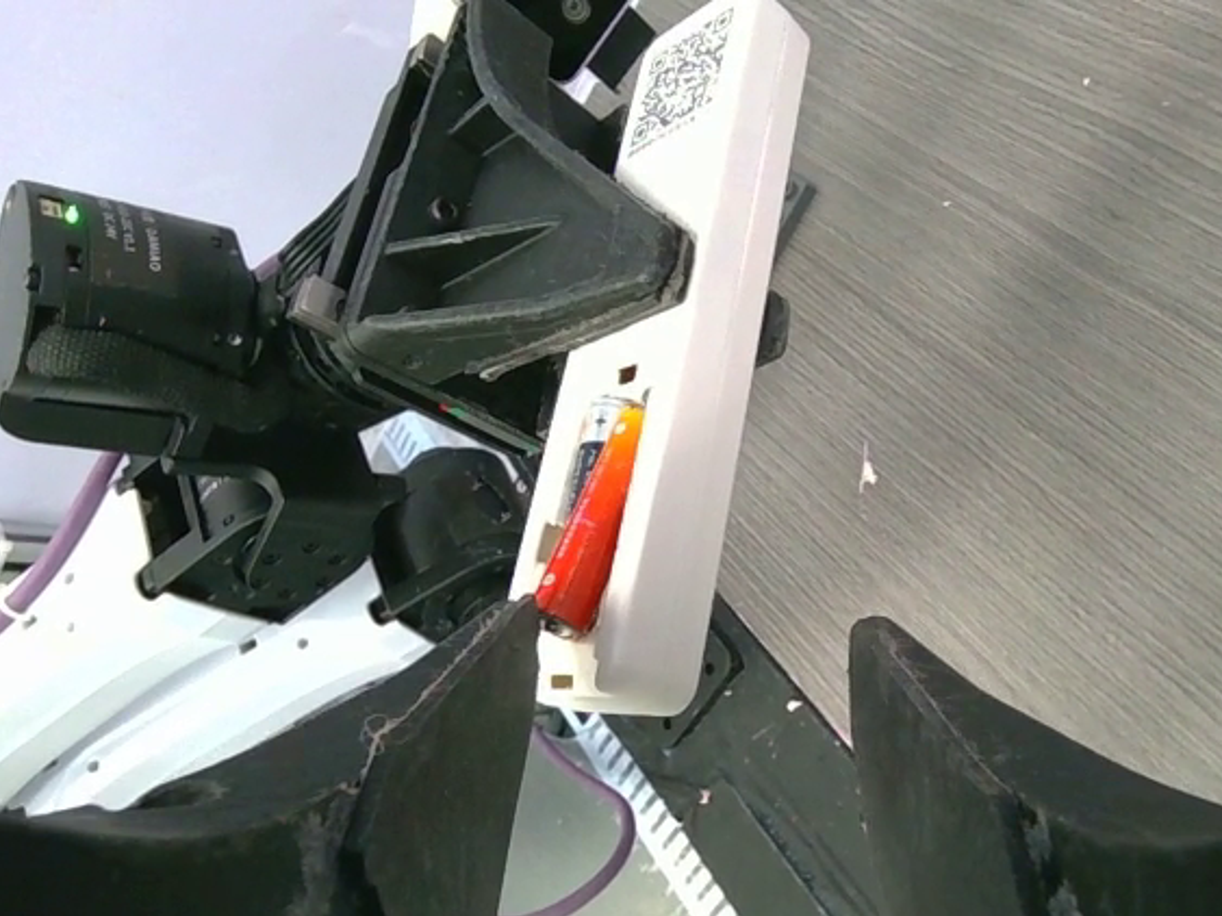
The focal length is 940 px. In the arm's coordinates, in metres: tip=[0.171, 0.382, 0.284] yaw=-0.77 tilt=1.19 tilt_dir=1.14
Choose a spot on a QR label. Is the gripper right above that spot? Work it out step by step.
QR label: at (680, 74)
Going straight down, the gripper lands at: (704, 631)
Offset right in the image ~ -0.018 m
Offset up in the image ~ 0.116 m
Image right, in the arm's axes = (cos(yaw), sin(yaw)) = (cos(-0.77), sin(-0.77)) = (0.718, -0.696)
Image up, in the arm's axes = (-sin(yaw), cos(yaw)) = (0.696, 0.718)
Move = offset right * image right + offset up * image up = -0.018 * (0.718, -0.696) + 0.116 * (0.696, 0.718) = (0.068, 0.096) m
Goal = tip + move = (0.171, 0.382) + (0.068, 0.096) = (0.239, 0.478) m
Distance to move = sqrt(0.068**2 + 0.096**2) = 0.118 m
Lined up (within 0.02 m)? 0.118 >= 0.02, so no
